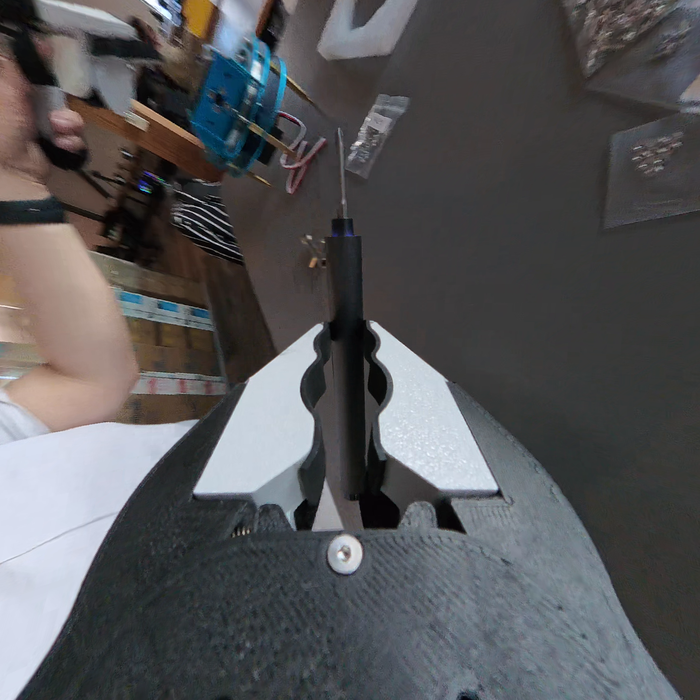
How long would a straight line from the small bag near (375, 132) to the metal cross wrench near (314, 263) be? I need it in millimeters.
Roughly 114 millimeters.

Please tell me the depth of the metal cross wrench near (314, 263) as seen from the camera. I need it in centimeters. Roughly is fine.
The metal cross wrench near (314, 263) sits about 27 centimeters away.

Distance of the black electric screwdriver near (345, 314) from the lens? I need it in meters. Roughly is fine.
Depth: 0.14 meters.

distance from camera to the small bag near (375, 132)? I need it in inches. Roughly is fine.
That's 9 inches.

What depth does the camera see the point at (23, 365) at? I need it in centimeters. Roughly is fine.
Roughly 197 centimeters from the viewpoint.

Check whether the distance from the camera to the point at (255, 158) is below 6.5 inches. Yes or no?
no

